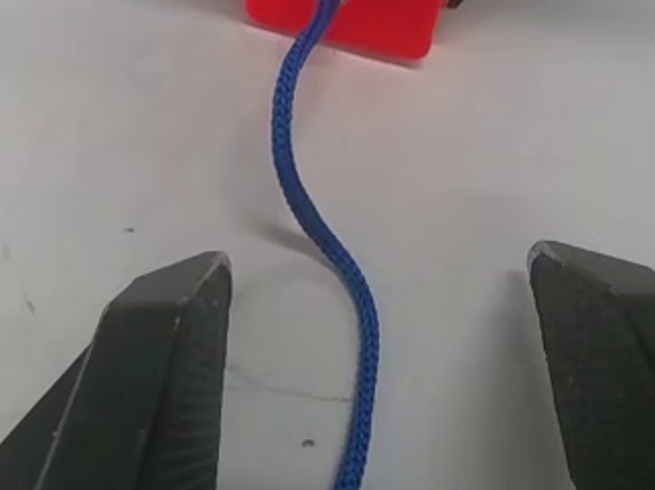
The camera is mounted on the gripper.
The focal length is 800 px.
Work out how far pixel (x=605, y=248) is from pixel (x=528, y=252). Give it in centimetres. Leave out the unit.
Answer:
1.1
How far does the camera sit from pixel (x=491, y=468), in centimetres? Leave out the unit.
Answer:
9.3
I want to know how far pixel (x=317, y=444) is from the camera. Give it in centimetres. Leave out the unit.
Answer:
9.3
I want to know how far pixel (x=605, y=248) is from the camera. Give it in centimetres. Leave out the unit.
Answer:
10.9
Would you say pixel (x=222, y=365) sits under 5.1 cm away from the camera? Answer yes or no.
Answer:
No.
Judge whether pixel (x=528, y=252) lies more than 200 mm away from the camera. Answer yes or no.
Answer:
No.
